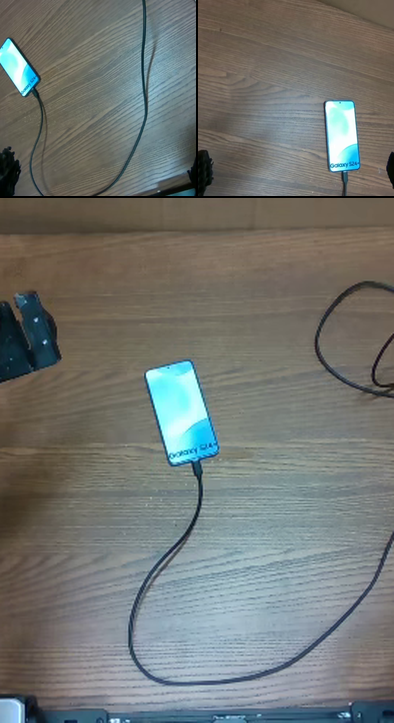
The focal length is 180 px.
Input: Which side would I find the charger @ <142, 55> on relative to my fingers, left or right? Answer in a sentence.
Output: Relative to my fingers, the charger @ <142, 55> is on my right.
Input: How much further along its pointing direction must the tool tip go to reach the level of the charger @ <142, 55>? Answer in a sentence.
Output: For the fingertips to be even with the charger @ <142, 55>, the arm must advance 29.5 cm.
